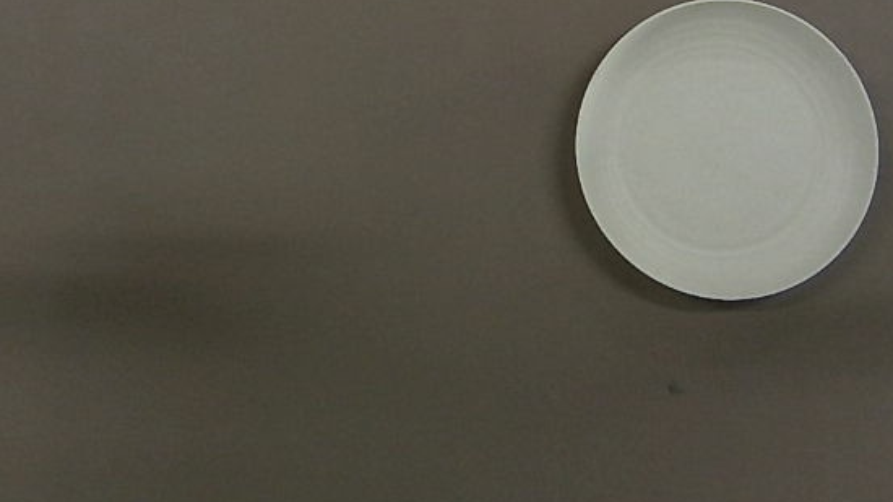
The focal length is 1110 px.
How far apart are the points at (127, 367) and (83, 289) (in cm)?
6.8
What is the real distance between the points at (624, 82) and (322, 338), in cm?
30.1
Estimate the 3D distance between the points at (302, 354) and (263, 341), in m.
0.031
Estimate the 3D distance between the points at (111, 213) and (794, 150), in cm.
52.4
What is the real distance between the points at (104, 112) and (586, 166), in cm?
37.2
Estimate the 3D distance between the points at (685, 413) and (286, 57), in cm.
40.6
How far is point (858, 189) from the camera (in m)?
0.831
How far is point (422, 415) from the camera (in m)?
0.835
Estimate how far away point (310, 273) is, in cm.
84.3
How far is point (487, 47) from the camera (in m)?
0.862
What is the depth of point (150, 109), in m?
0.857
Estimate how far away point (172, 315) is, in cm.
84.3
